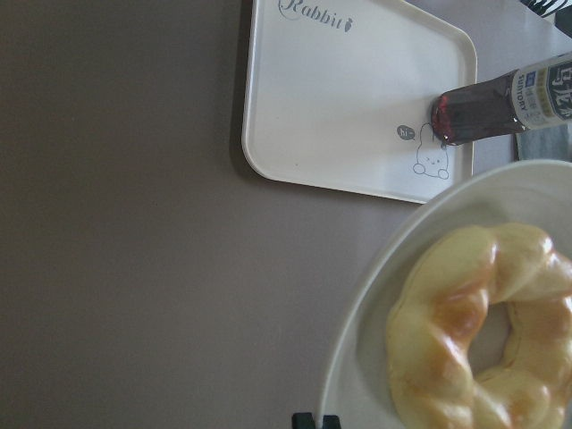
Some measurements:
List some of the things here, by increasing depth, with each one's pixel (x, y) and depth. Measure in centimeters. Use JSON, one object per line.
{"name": "braided bread ring", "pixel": [442, 304], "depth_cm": 18.2}
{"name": "dark plastic bottle", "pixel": [539, 95], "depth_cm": 38.2}
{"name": "white rabbit tray", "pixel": [340, 94], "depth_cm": 42.6}

